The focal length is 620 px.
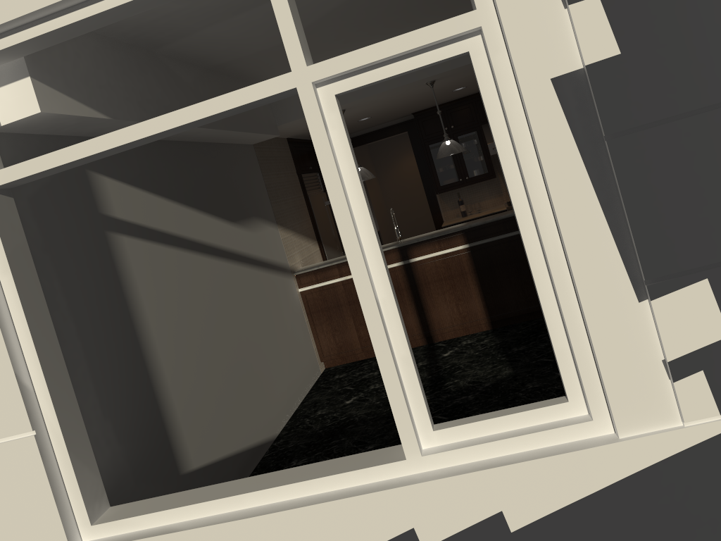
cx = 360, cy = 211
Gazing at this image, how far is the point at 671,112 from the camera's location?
7.07 feet

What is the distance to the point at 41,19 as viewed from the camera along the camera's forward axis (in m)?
2.57

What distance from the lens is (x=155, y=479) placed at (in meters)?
3.41

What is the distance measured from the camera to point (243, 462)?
14.5ft

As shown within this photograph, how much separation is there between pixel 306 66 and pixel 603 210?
1233mm

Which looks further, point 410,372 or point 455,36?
point 410,372

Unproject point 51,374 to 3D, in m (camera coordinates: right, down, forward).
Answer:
(-1.37, 0.72, 2.75)

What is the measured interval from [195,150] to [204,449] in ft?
7.60

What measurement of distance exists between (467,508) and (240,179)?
403 centimetres

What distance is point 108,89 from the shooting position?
3.47 m

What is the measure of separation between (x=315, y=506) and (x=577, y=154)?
5.56 ft

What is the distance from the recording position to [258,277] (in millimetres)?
5578

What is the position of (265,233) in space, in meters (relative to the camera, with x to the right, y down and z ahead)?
(-0.93, 0.21, 6.05)

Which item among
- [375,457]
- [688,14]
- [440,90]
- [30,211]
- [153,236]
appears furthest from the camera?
[440,90]

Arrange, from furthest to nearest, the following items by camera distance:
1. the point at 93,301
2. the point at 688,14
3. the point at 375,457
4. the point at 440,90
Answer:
the point at 440,90 > the point at 93,301 > the point at 375,457 > the point at 688,14

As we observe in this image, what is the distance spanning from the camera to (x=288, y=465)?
14.5 ft

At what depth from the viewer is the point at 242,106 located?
250 centimetres

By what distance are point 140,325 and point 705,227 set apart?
2.98 m

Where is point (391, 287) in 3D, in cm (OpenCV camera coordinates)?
(12, 30, 250)

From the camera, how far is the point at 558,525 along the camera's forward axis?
7.63 ft

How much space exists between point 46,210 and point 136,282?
0.77 meters

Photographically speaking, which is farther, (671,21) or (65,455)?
(65,455)

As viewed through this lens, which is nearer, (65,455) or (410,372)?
(410,372)
